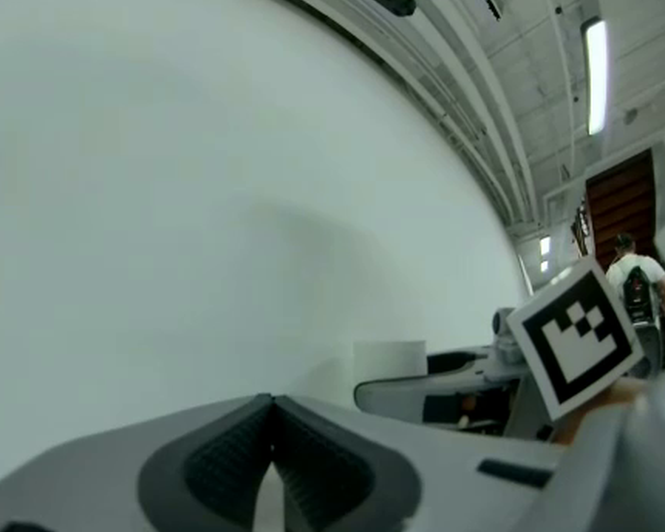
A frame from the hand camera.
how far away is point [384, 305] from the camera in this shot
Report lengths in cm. 33 cm
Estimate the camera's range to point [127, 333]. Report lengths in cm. 11 cm
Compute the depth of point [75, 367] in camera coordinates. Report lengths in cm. 8 cm
